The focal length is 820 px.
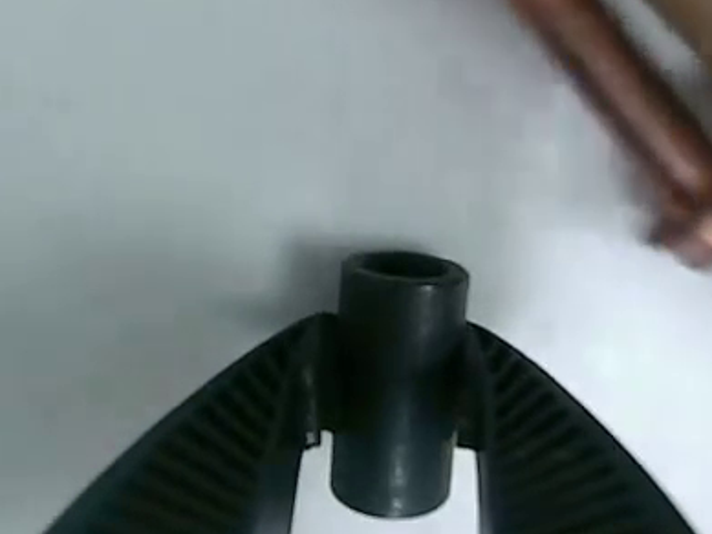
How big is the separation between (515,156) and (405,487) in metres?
0.052

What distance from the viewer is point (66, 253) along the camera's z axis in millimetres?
129

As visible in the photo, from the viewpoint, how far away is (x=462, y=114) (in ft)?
0.386

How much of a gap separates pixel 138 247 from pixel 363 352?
38mm

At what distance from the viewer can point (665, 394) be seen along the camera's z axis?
5.07 inches

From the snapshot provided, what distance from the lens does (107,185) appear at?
0.410ft

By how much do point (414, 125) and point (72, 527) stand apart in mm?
67

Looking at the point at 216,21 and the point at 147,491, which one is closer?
the point at 147,491

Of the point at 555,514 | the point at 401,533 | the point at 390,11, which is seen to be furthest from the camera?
the point at 401,533

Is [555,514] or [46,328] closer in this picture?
[555,514]

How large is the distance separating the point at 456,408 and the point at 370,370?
0.59 inches

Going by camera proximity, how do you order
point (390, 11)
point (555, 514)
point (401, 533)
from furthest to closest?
point (401, 533)
point (390, 11)
point (555, 514)

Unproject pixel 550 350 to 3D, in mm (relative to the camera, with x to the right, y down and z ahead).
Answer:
(30, 13, 128)

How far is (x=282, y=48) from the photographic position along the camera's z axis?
0.117m

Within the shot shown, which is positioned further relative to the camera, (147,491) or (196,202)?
(196,202)

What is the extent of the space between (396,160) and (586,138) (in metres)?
0.028

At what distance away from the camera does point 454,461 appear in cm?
13.7

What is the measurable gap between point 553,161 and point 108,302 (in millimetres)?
71

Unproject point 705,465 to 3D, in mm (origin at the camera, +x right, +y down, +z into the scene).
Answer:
(57, 32, 132)

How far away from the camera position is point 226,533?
0.296 ft

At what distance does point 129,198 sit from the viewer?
125 millimetres

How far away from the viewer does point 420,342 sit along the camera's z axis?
0.118 m

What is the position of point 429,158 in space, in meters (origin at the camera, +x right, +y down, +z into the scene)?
(0.011, -0.016, 0.120)
